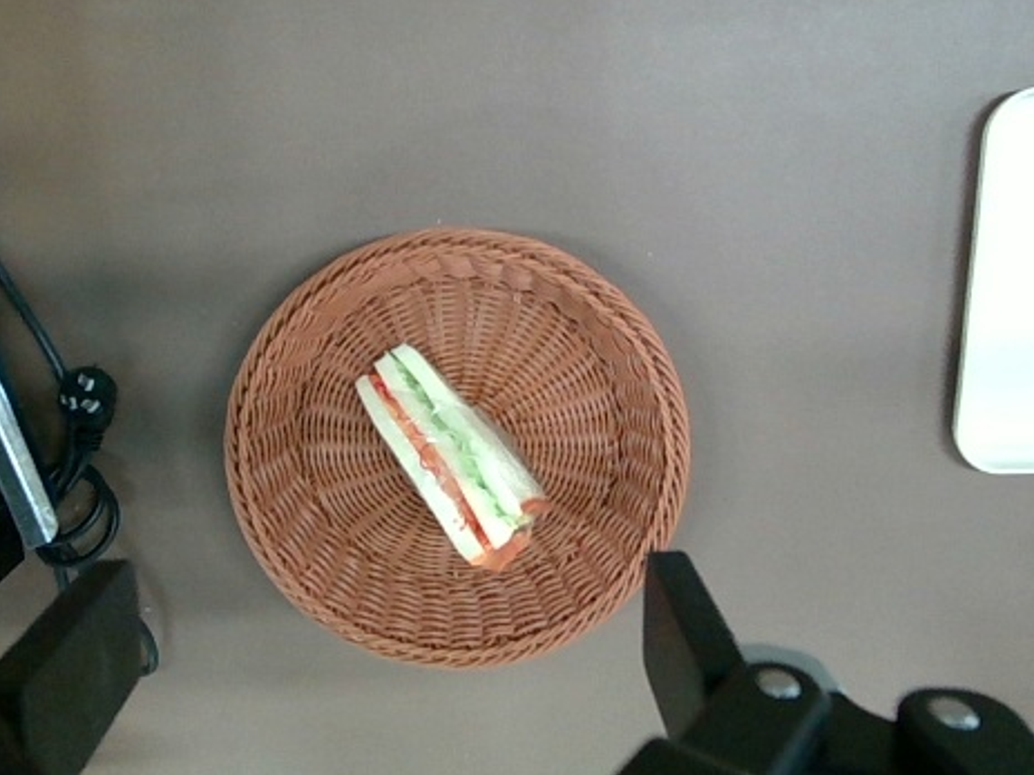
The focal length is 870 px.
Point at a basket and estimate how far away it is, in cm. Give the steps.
Location: (300, 510)
Opposite edges: (224, 447), (688, 447)
Apparent size = 688 - 224 = 464 px
Physical size ≈ 29.1 cm
Depth = focal length × physical size / apparent size = 870 × 29.1 / 464 = 54.6 cm
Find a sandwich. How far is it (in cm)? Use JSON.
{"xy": [454, 454], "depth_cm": 50.5}
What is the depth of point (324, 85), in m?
0.555
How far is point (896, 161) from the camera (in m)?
0.571
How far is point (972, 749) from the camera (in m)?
0.093
